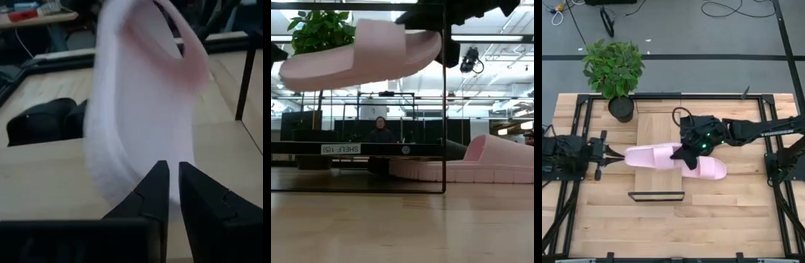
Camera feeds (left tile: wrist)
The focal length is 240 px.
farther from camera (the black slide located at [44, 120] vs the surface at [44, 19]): The surface at [44, 19]
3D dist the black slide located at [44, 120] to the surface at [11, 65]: 2563 millimetres
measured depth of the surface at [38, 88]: 671 millimetres
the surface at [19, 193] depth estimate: 309 millimetres
